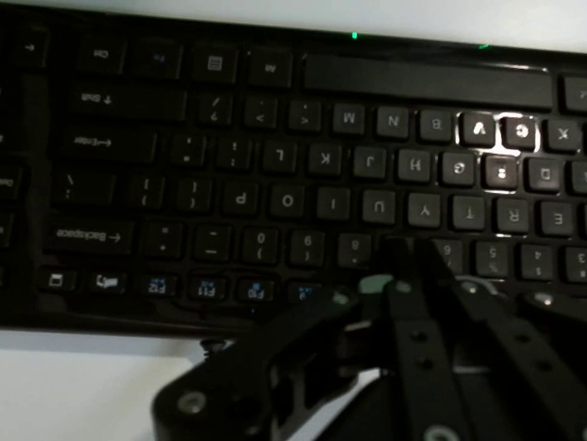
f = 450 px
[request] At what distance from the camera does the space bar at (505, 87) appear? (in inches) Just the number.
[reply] 7.8
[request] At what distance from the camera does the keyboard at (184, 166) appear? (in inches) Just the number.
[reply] 7.3
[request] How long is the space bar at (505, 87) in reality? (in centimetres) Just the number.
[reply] 10.9
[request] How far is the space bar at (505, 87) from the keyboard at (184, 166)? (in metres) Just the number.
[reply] 0.143
